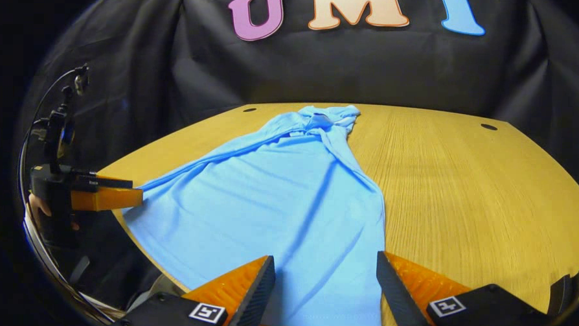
> Locate the shirt with one point.
(291, 209)
